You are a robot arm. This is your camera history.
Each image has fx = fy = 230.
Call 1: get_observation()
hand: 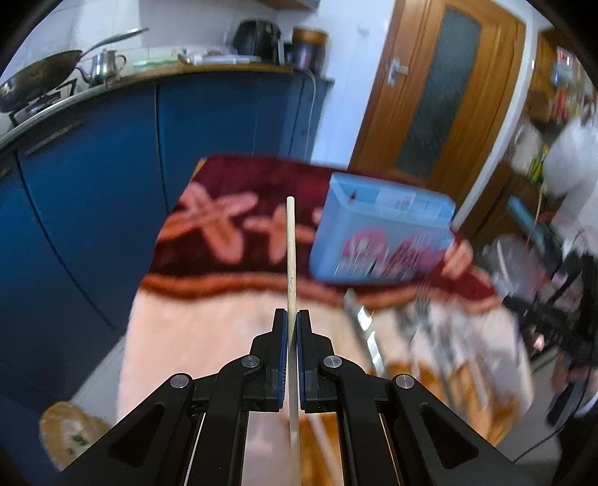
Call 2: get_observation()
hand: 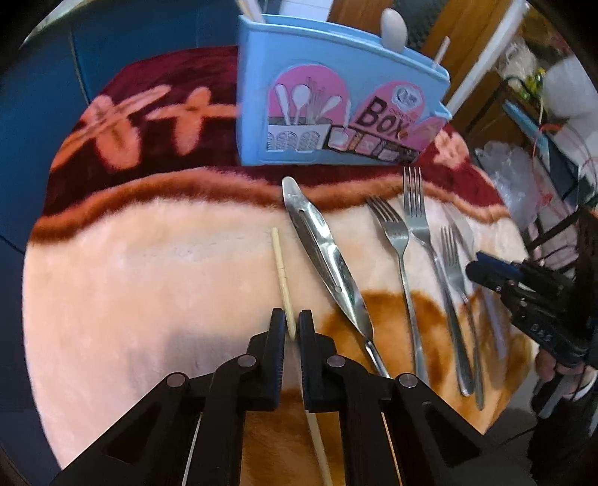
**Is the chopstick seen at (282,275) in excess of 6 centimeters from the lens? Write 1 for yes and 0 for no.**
1

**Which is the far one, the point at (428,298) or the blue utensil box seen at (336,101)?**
the point at (428,298)

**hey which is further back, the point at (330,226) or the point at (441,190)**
the point at (441,190)

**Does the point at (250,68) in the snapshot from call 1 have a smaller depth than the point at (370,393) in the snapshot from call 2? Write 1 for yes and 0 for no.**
0

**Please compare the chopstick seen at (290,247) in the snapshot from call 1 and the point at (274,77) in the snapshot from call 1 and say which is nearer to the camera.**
the chopstick seen at (290,247) in the snapshot from call 1

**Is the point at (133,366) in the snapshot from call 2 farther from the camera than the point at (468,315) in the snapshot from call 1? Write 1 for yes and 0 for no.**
0

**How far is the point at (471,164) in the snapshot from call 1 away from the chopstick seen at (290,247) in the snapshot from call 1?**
about 159.5 centimeters

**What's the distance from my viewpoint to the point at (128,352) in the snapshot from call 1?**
about 16.7 centimeters

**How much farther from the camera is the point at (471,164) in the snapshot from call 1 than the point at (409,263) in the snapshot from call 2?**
92.3 centimeters

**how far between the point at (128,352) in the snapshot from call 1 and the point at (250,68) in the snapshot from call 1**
about 82.9 centimeters

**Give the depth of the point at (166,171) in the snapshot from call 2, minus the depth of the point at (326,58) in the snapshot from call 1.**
-95.5 centimeters

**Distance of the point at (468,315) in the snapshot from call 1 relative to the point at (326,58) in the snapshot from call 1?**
about 163.6 centimeters

